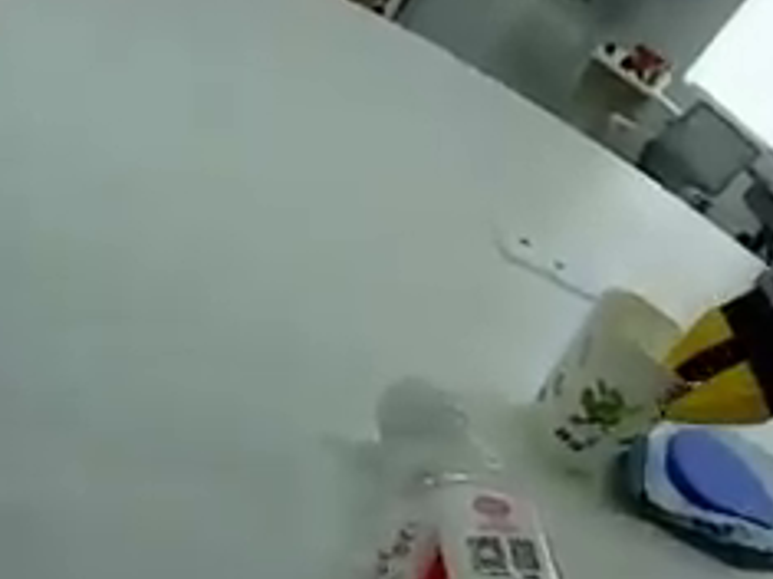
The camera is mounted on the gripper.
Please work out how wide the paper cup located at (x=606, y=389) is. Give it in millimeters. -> 53 millimeters
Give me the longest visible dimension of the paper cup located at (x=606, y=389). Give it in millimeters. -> 98 millimeters
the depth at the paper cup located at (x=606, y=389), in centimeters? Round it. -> 33 centimeters
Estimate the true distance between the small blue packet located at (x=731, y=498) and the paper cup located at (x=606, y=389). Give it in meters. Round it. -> 0.16 meters
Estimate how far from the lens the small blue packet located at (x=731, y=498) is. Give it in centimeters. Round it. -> 43 centimeters
